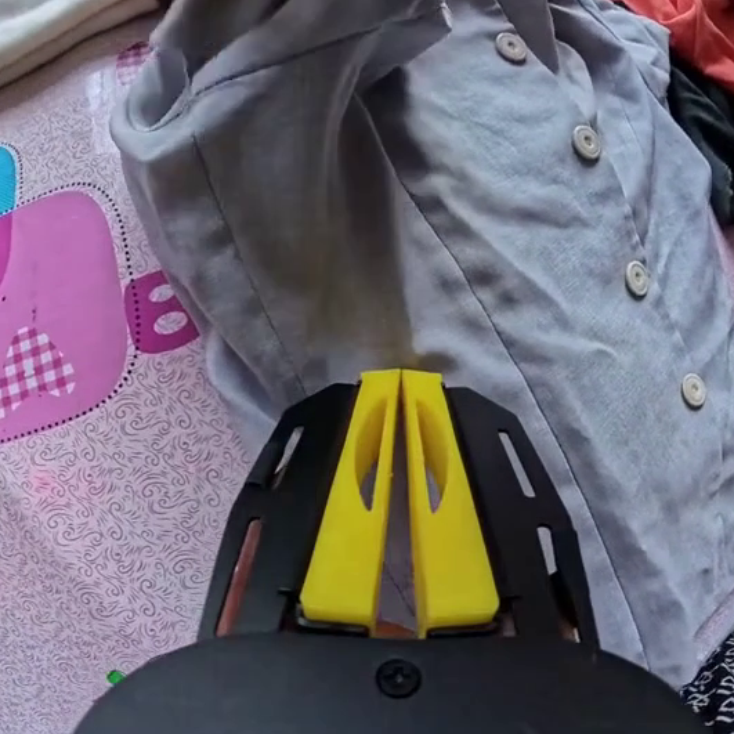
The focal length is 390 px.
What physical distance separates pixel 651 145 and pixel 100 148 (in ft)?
1.19

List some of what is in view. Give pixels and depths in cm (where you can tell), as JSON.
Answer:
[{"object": "gray short sleeve shirt", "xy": [492, 235], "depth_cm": 18.8}, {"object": "pink bed sheet", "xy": [36, 539]}]

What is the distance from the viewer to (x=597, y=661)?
0.04 metres

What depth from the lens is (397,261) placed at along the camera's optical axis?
17.7 centimetres

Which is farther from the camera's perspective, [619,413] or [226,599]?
[619,413]

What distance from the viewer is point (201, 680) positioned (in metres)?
0.04

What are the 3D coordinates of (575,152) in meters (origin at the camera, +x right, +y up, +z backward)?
(0.127, 0.134, -0.199)

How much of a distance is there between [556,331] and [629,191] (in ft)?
0.43

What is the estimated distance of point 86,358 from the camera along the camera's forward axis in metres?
0.15

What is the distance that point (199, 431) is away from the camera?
0.16 metres

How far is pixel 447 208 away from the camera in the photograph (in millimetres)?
185

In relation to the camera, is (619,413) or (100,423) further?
(619,413)

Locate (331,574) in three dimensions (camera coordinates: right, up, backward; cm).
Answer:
(-0.7, -3.8, -6.6)

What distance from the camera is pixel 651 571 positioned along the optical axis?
17.2 centimetres

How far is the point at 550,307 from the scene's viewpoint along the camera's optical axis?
0.19 meters

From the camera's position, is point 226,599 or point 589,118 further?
point 589,118

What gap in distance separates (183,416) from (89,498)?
60 mm
